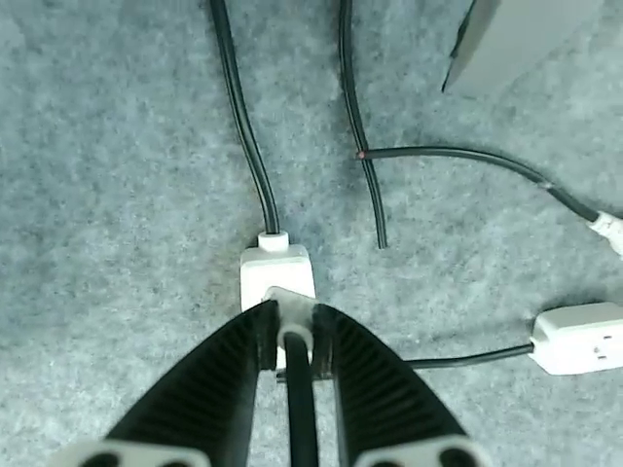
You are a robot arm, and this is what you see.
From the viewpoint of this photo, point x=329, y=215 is 18.4 centimetres away.
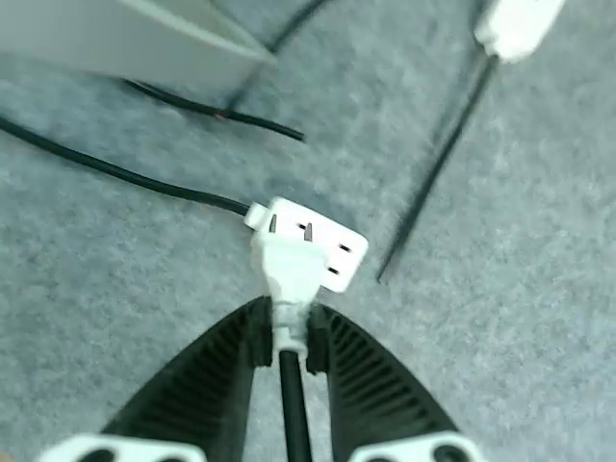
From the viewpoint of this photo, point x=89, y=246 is 20.8 centimetres away.
